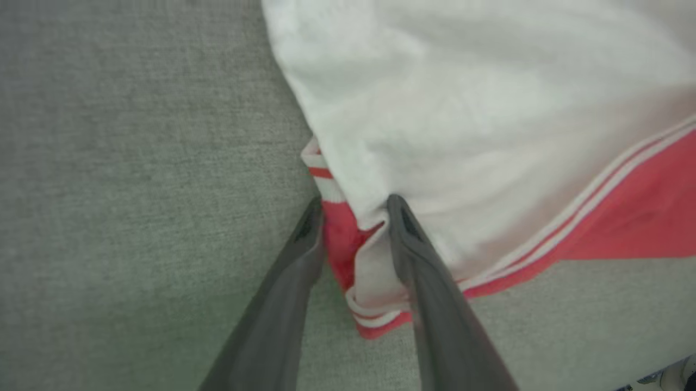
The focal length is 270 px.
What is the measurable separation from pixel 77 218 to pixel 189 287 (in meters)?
0.032

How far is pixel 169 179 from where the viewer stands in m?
0.064

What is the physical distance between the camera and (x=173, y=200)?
2.58 inches

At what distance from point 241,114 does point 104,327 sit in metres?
0.070

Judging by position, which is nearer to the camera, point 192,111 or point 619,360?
point 192,111

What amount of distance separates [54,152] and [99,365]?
0.200 feet

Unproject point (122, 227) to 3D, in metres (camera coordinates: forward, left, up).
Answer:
(0.065, 0.057, -0.010)

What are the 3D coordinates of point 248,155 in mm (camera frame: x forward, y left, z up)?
(67, 25, 8)

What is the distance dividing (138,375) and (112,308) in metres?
0.023

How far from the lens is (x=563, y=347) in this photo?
0.356 ft

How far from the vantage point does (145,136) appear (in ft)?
0.203

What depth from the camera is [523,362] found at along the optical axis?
4.17 inches

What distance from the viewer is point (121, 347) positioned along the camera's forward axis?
2.76 inches

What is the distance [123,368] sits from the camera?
2.79 inches

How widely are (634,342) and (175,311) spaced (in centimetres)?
19.4

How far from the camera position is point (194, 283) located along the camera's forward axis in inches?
2.78

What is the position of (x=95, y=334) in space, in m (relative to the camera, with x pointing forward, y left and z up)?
(0.069, 0.070, -0.041)

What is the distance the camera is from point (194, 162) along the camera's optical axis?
0.212 ft

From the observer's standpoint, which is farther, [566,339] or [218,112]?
[566,339]

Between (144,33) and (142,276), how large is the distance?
60 mm

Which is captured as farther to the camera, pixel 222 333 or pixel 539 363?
pixel 539 363
